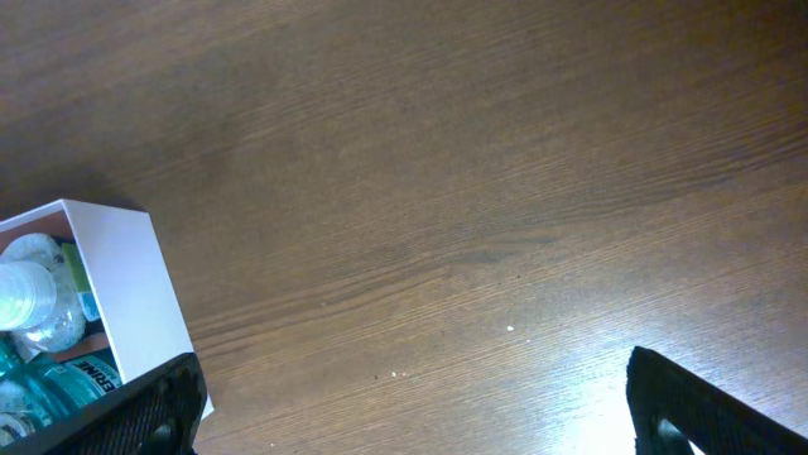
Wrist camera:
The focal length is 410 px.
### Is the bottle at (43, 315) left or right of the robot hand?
left

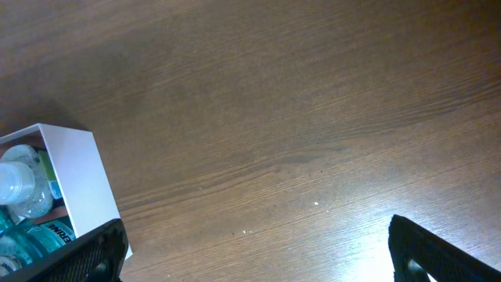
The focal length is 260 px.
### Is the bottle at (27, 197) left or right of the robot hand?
left

